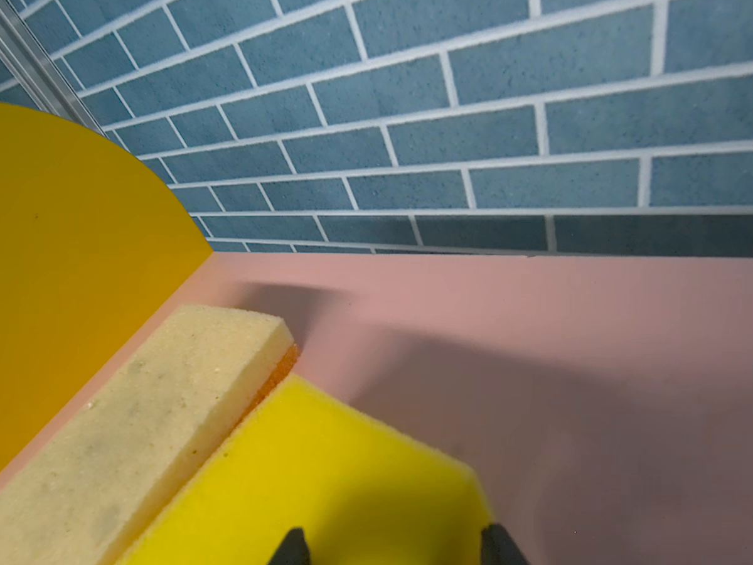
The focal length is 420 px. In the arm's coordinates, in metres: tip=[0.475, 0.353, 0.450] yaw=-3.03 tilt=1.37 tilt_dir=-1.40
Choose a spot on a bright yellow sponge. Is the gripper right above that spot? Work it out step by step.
Bright yellow sponge: pixel (285, 473)
Spot straight below the gripper: (386, 548)
Error right in the image ≈ -0.022 m
Error up in the image ≈ 0.017 m
Image right, in the arm's axes = (cos(yaw), sin(yaw)) = (cos(-3.03), sin(-3.03)) = (-0.994, -0.111)
Image up, in the arm's axes = (-sin(yaw), cos(yaw)) = (0.111, -0.994)
Move = error right × image right + error up × image up = -0.022 × (-0.994, -0.111) + 0.017 × (0.111, -0.994) = (0.024, -0.014) m
New position = tip + move = (0.475, 0.353) + (0.024, -0.014) = (0.499, 0.339) m
Length of the move = √(0.024² + (-0.014)²) = 0.028 m
Lined up (within 0.02 m)? 0.028 ≥ 0.02, so no
